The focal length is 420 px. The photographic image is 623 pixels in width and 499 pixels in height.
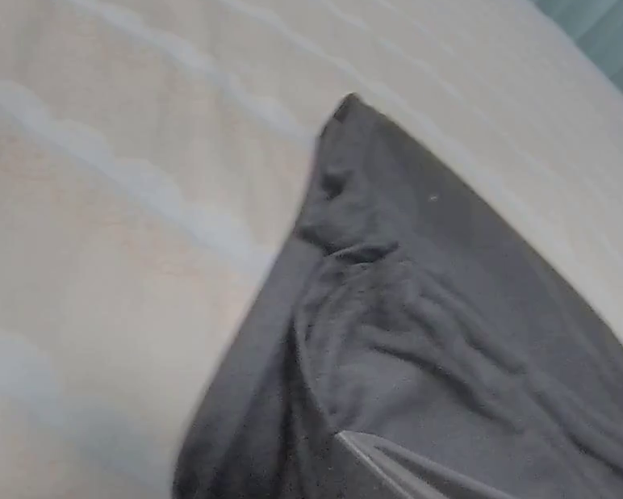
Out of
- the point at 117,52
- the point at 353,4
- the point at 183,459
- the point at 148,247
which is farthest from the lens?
the point at 353,4

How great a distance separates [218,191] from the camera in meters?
0.151

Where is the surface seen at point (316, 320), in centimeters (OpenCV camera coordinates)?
(0.2, 2.3, 14.0)

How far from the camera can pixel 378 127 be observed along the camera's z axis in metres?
0.191

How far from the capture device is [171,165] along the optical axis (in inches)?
5.68

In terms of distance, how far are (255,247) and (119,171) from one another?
0.055 m

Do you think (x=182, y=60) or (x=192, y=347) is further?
(x=182, y=60)

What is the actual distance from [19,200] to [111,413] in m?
0.070

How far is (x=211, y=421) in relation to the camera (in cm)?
10.9

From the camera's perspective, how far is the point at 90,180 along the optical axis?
0.122 meters

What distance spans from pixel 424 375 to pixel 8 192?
15.5 cm

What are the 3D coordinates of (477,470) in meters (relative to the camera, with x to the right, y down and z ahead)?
(0.068, 0.081, 0.157)

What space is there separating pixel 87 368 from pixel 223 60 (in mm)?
157

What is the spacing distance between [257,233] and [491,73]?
363mm

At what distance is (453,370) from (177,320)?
0.346 ft

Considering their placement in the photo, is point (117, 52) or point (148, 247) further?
point (117, 52)

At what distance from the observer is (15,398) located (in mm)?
83

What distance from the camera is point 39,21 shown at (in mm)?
140

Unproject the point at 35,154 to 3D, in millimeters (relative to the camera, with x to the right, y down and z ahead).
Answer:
(-88, -32, 114)

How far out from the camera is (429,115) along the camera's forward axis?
275 mm

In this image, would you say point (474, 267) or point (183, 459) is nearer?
point (183, 459)

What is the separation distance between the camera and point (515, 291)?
0.218m

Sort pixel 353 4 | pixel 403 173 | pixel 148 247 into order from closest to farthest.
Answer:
1. pixel 148 247
2. pixel 403 173
3. pixel 353 4
